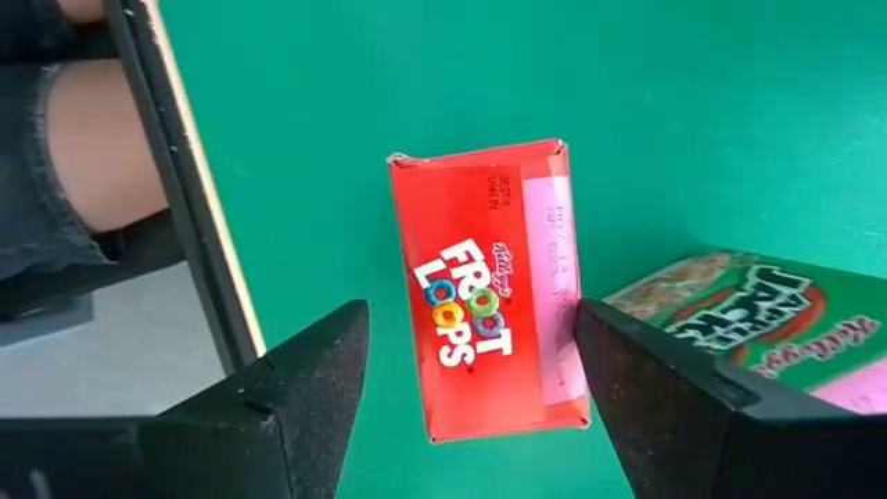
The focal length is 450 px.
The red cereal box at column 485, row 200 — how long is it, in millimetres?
Approximately 67 millimetres.
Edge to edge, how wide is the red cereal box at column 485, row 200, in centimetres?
Just about 4.0 centimetres.
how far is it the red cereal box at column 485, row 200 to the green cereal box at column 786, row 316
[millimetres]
roughly 109 millimetres
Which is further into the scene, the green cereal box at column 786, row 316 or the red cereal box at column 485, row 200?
Looks like the green cereal box.
